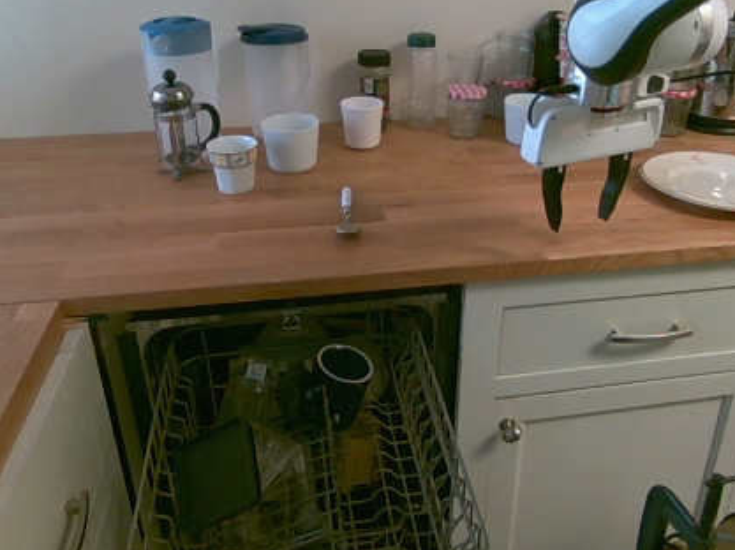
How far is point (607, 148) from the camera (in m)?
0.884
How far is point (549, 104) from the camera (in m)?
0.836
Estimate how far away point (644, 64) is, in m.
0.692
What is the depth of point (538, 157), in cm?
84.2
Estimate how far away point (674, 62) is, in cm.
71.8
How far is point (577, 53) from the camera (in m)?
0.711
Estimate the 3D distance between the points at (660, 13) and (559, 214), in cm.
32.3
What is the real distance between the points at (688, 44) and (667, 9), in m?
0.093
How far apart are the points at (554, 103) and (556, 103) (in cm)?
0.3
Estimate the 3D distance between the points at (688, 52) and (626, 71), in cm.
8.2
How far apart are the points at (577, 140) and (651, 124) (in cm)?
11.7
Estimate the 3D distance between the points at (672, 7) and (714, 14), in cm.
11.9
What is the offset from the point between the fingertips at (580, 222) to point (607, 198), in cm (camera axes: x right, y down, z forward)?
3.6, -3.3, 0.3
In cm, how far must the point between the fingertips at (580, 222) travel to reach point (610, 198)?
5.1
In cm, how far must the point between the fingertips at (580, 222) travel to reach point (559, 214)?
5.4
